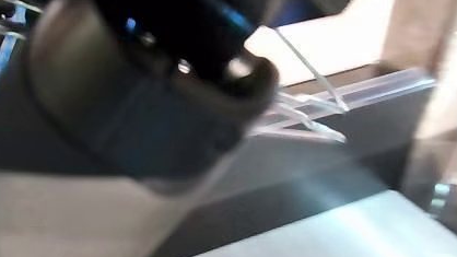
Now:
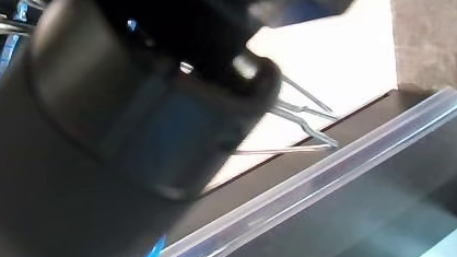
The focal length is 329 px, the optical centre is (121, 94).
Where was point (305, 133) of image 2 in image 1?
hidden
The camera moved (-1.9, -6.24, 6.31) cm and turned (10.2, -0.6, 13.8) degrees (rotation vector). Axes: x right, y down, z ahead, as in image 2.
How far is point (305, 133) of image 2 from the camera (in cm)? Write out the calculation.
Match in image 1: hidden, so can't triangulate
Depth by eye: about 66.6 cm
